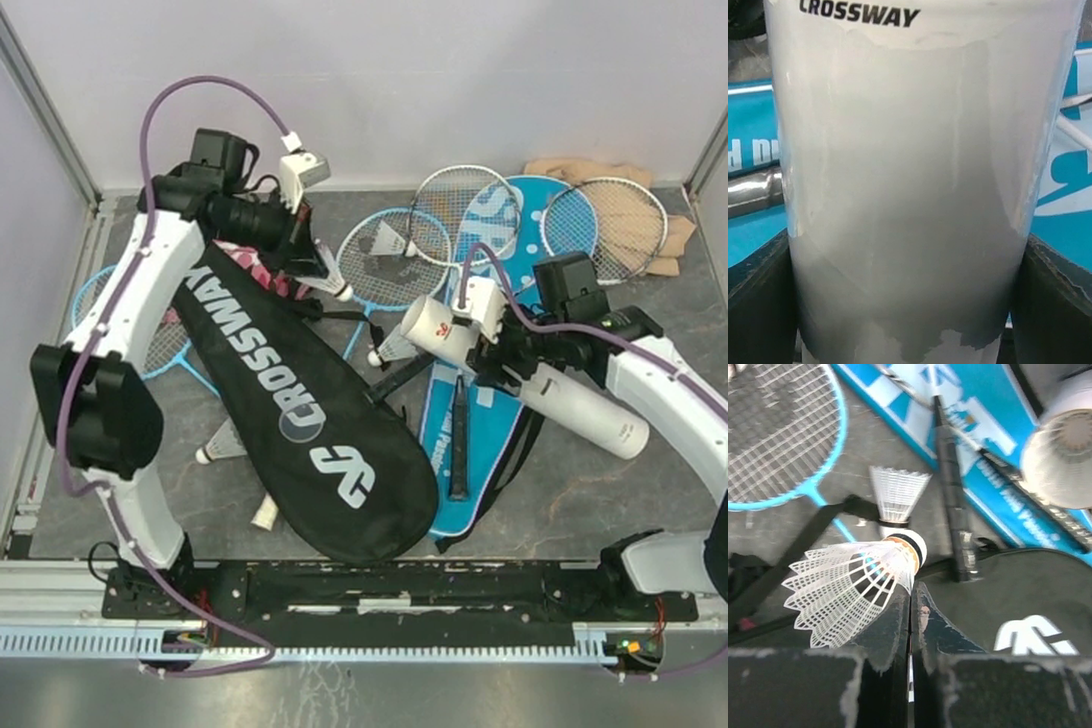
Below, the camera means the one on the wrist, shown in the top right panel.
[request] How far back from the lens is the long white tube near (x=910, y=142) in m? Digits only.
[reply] 0.079
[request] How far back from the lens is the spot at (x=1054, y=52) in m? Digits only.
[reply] 0.081
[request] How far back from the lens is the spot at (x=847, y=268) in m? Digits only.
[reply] 0.096
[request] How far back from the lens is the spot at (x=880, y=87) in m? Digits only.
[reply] 0.074
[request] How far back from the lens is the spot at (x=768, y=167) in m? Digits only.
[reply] 0.238
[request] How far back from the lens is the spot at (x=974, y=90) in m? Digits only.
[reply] 0.076
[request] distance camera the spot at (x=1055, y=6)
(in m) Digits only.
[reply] 0.075
